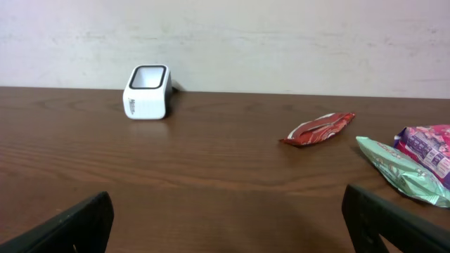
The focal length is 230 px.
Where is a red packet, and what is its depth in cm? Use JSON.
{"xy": [318, 129], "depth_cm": 40.6}
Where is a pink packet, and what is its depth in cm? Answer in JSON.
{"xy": [429, 149], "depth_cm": 33.0}
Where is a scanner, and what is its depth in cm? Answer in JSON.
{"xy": [147, 91], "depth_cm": 46.7}
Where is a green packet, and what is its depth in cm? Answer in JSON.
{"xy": [399, 171], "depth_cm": 29.0}
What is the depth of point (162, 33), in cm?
55.4
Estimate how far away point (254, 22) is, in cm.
52.4
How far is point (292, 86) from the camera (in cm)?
59.5
